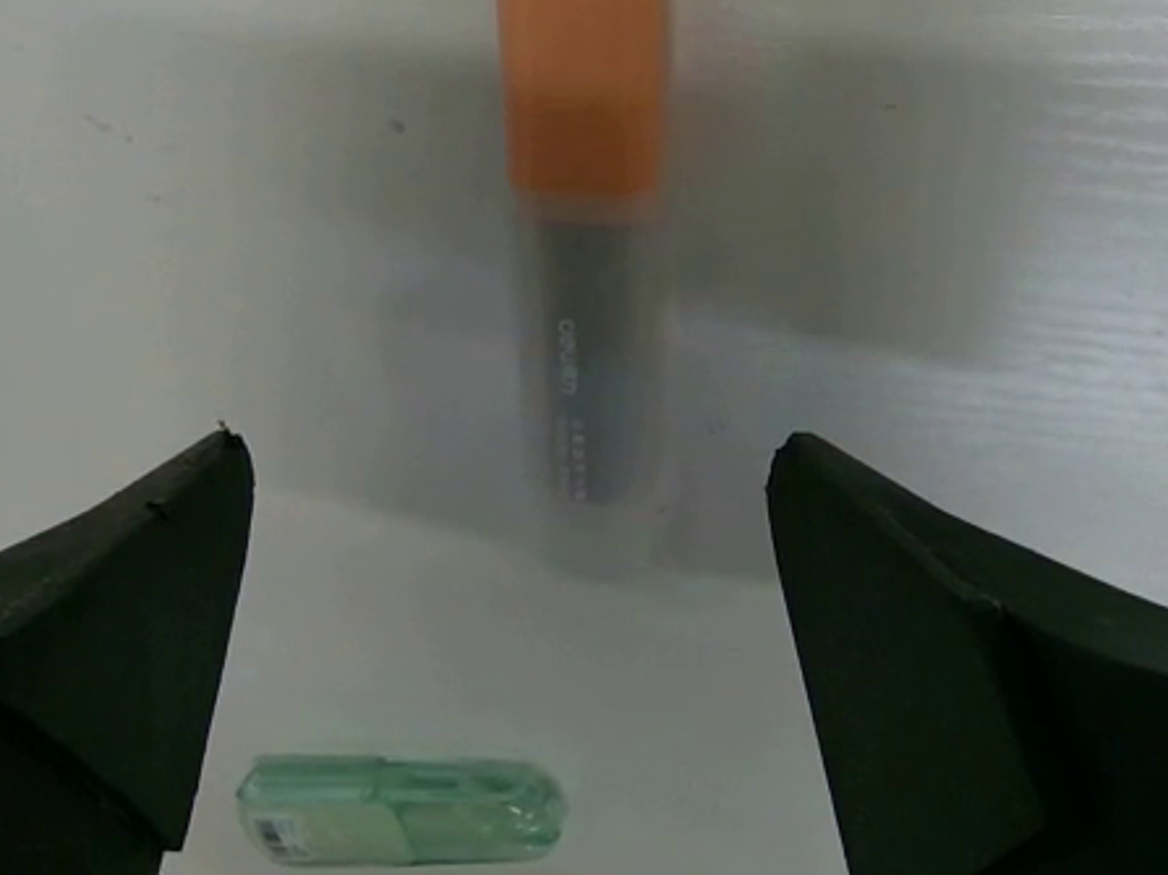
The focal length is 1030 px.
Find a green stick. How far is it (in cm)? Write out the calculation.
Location: (403, 813)
Edges: (401, 758), (401, 865)
Apparent span = 865 - 758 = 107 px
True span ≈ 2.6 cm
Distance from the camera = focal length · true span / apparent span = 1030 · 2.6 / 107 = 25.0 cm
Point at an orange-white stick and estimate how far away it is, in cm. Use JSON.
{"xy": [584, 225], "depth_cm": 16.1}
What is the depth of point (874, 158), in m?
0.153
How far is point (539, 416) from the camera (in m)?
0.191
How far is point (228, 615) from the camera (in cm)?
13.6
